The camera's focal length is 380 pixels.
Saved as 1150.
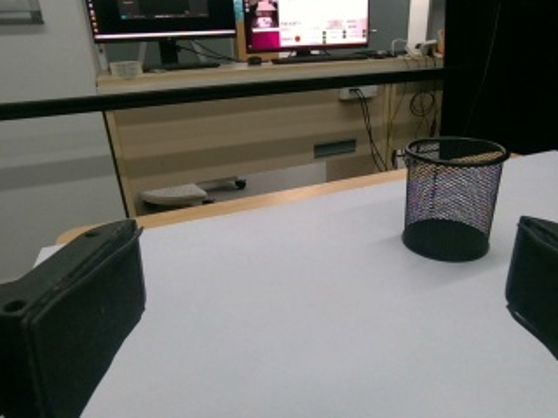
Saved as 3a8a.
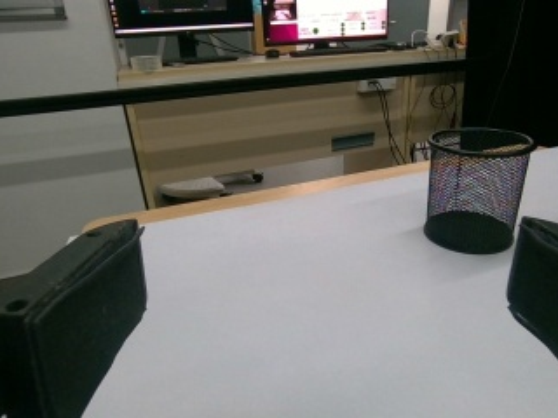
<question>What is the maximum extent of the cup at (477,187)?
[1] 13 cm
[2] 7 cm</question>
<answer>1</answer>
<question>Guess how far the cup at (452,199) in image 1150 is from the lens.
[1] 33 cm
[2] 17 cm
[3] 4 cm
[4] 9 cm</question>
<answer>1</answer>
